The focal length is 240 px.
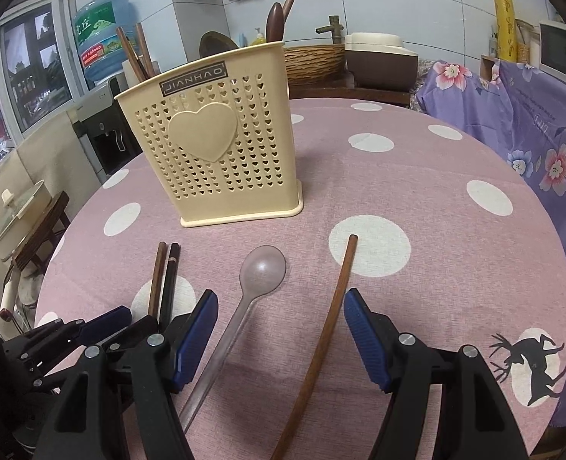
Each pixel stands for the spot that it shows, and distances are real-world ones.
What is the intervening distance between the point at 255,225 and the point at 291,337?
115mm

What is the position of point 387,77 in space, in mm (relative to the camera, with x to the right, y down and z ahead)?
(306, -446, 535)

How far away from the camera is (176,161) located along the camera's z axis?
0.604 ft

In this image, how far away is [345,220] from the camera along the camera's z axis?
0.695 feet

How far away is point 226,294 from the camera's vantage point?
0.573ft

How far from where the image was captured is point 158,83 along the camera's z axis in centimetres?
13.1

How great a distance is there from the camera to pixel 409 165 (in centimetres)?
26.5

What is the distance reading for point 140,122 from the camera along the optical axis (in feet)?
0.50

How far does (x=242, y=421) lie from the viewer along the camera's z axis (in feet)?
0.34

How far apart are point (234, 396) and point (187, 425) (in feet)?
0.13

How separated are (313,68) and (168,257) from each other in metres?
0.74

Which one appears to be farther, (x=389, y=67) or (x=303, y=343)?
(x=389, y=67)

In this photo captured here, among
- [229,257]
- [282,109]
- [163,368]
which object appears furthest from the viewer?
[229,257]

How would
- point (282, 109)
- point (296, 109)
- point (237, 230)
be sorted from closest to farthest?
point (282, 109) < point (237, 230) < point (296, 109)

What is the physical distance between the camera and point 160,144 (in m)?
0.17

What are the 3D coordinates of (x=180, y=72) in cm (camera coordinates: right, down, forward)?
(-7.2, -11.1, 12.7)

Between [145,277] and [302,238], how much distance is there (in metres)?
0.15

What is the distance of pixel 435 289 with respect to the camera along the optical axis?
0.480 feet

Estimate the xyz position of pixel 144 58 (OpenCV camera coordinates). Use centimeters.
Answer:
(-13.9, -17.4, 15.9)

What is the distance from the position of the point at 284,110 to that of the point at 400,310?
16.4 cm

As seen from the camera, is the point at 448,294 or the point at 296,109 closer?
the point at 448,294

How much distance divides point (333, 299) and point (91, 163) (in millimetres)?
1192
